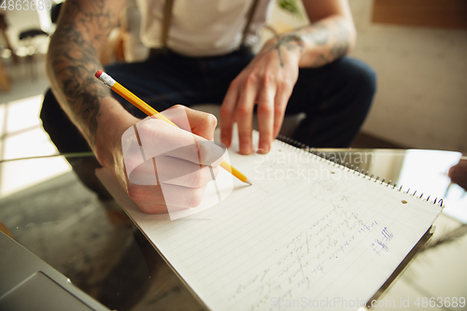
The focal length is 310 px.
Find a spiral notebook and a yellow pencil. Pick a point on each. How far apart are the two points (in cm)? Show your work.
Spiral notebook: at (290, 233), depth ≈ 24.0 cm
Yellow pencil: at (155, 113), depth ≈ 24.6 cm
Difference in the image plane ≈ 14.2 cm
Depth difference = 24.6 - 24.0 = 0.6 cm
Distance = sqrt(difference in the image plane^2 + depth difference^2) = sqrt(14.2^2 + 0.6^2) = 14.2 cm
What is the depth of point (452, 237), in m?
0.25
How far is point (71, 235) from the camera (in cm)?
27.5
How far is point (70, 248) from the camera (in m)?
0.26
